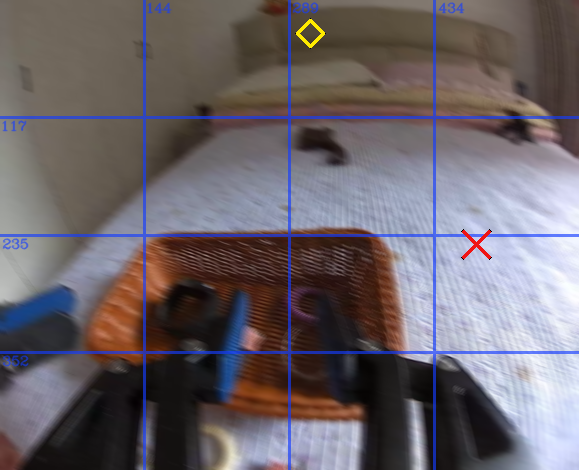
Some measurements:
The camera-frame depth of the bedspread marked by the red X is 32.3 cm.
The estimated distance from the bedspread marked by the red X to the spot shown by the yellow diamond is 152.6 cm.
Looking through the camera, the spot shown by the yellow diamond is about 123.2 cm away.
